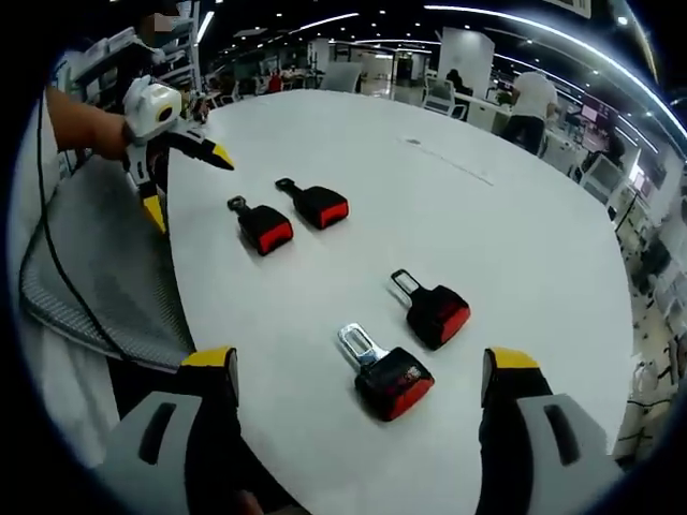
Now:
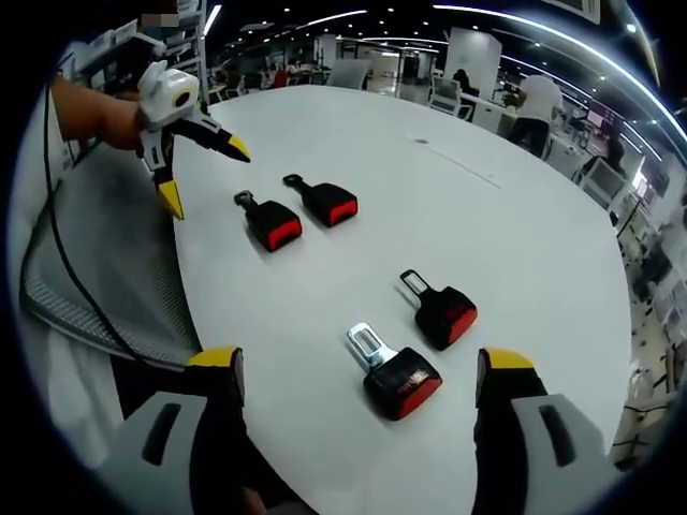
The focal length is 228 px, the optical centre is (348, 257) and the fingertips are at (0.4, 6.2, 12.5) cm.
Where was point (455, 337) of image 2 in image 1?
[448, 336]
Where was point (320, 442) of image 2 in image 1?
[313, 443]
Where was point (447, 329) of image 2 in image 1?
[439, 329]
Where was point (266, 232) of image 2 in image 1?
[258, 236]
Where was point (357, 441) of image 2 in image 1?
[351, 442]
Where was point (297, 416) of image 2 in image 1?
[291, 417]
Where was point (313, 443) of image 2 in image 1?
[307, 444]
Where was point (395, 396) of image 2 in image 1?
[386, 397]
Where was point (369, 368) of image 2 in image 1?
[360, 368]
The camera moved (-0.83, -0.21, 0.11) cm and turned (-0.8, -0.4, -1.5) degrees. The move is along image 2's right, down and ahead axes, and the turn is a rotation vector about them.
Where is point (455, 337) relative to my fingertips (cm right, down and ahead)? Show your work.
In image 1: (448, 336)
Lens distortion: too large to triangulate
Depth by eye ≈ 18.8 cm
Right of the camera ≈ 10.0 cm
Down from the camera ≈ 7.6 cm
From the fingertips = (right, down, depth) - fingertips = (10.0, 7.6, 18.8) - (0.4, 6.2, 12.5) = (9.6, 1.4, 6.3) cm
Is that point where the fingertips would close? no
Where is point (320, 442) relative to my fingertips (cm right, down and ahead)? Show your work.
In image 1: (313, 443)
Lens distortion: too large to triangulate
Depth by eye ≈ 13.2 cm
Right of the camera ≈ -2.2 cm
Down from the camera ≈ 14.4 cm
From the fingertips = (right, down, depth) - fingertips = (-2.2, 14.4, 13.2) - (0.4, 6.2, 12.5) = (-2.6, 8.2, 0.7) cm
Is that point where the fingertips would close? no
